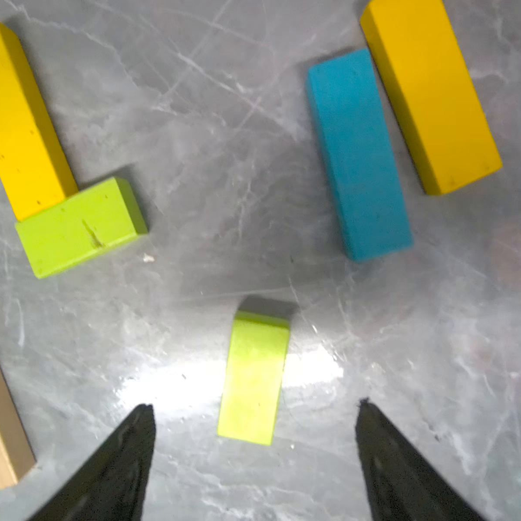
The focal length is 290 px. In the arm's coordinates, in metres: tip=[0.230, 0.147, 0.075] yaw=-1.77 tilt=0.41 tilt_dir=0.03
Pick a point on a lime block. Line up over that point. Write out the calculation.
Lime block: pixel (252, 379)
Going straight down, the gripper lands at: (254, 354)
Gap right in the image: about -0.001 m
Gap up in the image: about -0.012 m
Image right, in the arm's axes = (cos(yaw), sin(yaw)) = (cos(-1.77), sin(-1.77)) = (-0.198, -0.980)
Image up, in the arm's axes = (-sin(yaw), cos(yaw)) = (0.980, -0.198)
Move = gap right * image right + gap up * image up = -0.001 * (-0.198, -0.980) + (-0.012) * (0.980, -0.198) = (-0.012, 0.003) m
Target = tip + move = (0.230, 0.147) + (-0.012, 0.003) = (0.218, 0.150) m
Length of the move = sqrt((-0.012)^2 + 0.003^2) = 0.012 m
Lined up already (within 0.02 m)? 0.012 < 0.02, so yes
